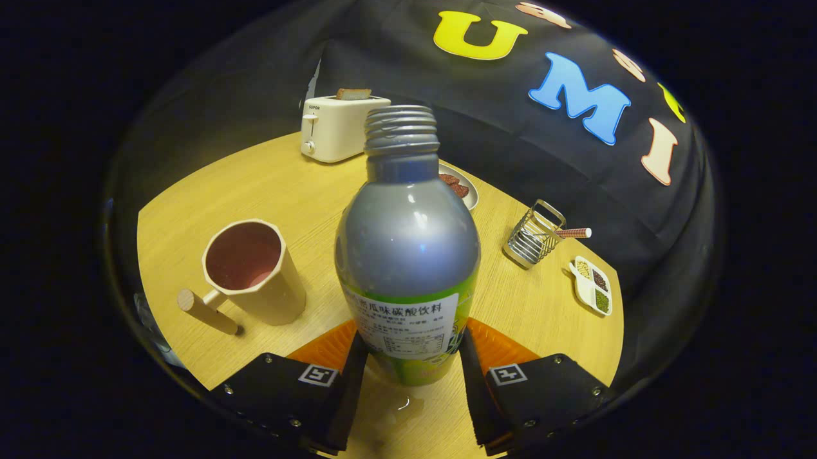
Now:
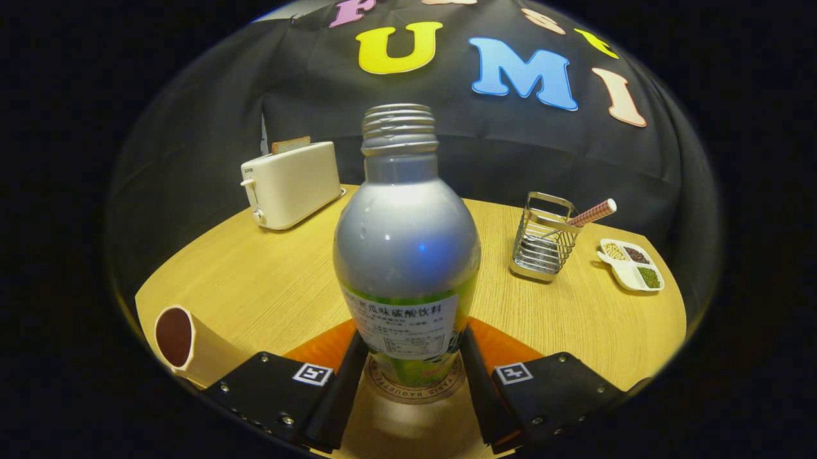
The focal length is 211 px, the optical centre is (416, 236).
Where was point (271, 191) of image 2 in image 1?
[329, 129]
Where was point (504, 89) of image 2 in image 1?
[556, 104]
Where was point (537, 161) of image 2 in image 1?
[556, 173]
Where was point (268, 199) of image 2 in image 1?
[324, 135]
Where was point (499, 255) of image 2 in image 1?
[498, 236]
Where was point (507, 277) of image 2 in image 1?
[499, 254]
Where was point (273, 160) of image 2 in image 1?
[340, 105]
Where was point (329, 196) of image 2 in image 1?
hidden
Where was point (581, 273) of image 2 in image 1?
[551, 272]
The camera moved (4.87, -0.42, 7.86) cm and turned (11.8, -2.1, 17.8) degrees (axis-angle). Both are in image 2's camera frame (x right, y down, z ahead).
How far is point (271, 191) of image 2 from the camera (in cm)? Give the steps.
Match in image 1: (329, 129)
Lens distortion: too large to triangulate
Estimated depth ≈ 32.0 cm
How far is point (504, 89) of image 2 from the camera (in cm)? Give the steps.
Match in image 1: (556, 104)
Lens distortion: too large to triangulate
Estimated depth ≈ 38.9 cm
